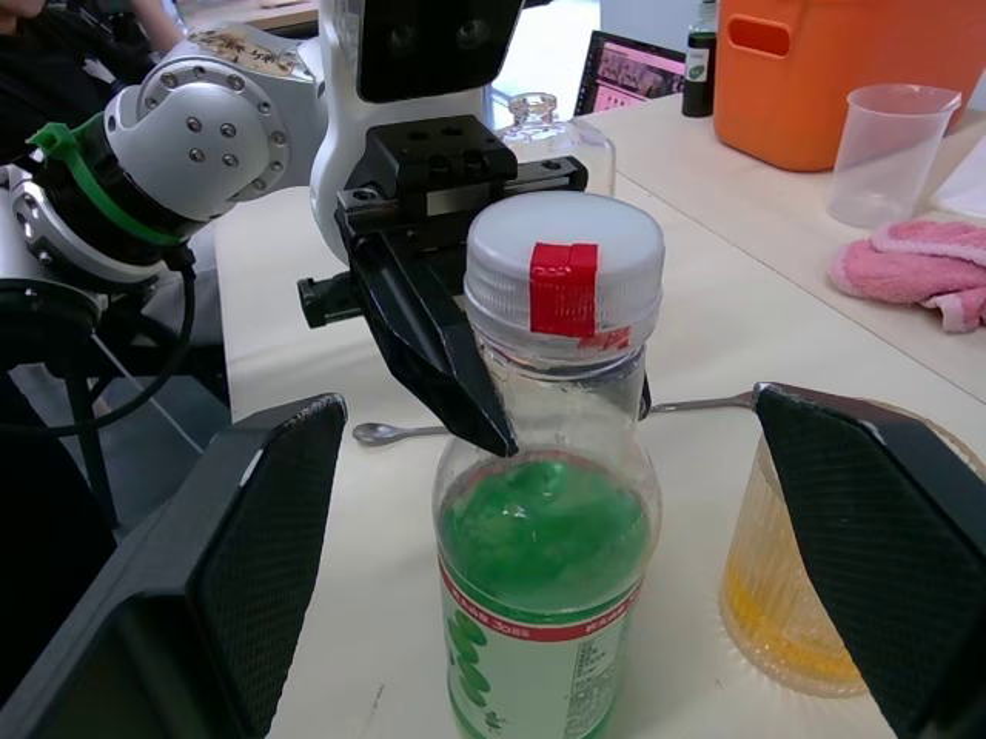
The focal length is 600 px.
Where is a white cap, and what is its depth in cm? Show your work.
Location: (590, 316)
Edges: (468, 270), (660, 280)
Size in pixels = √((660 − 468)² + (280 − 270)²) = 192 px
Actual size ≈ 3.4 cm
Depth = focal length × actual size / size in pixels = 600 × 3.4 / 192 = 10.6 cm
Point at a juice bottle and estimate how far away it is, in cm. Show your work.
Location: (546, 530)
Edges: (442, 463), (651, 467)
Size in pixels = √((651 − 442)² + (467 − 463)²) = 209 px
Actual size ≈ 5.4 cm
Depth = focal length × actual size / size in pixels = 600 × 5.4 / 209 = 15.5 cm
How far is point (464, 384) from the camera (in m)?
0.129
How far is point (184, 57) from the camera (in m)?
0.210
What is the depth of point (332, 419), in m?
0.096
